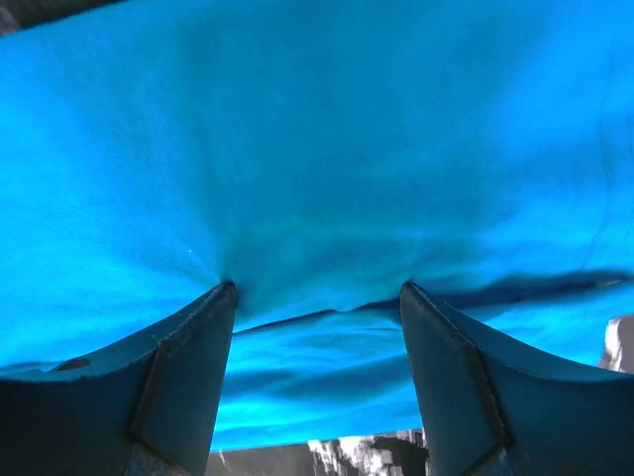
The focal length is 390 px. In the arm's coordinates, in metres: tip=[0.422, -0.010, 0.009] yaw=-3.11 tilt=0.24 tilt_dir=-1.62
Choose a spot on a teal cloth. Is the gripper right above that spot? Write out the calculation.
Teal cloth: pixel (329, 153)
Going straight down, the gripper lands at: (316, 292)
Error right in the image ≈ 0.005 m
Error up in the image ≈ 0.057 m
Image right, in the arm's axes = (cos(yaw), sin(yaw)) = (cos(-3.11), sin(-3.11)) = (-1.000, -0.032)
Image up, in the arm's axes = (-sin(yaw), cos(yaw)) = (0.032, -1.000)
Move = error right * image right + error up * image up = 0.005 * (-1.000, -0.032) + 0.057 * (0.032, -1.000) = (-0.003, -0.057) m
Target = tip + move = (0.422, -0.010) + (-0.003, -0.057) = (0.419, -0.067) m
Length of the move = sqrt((-0.003)^2 + (-0.057)^2) = 0.057 m
Lined up (within 0.02 m)? 0.057 >= 0.02, so no
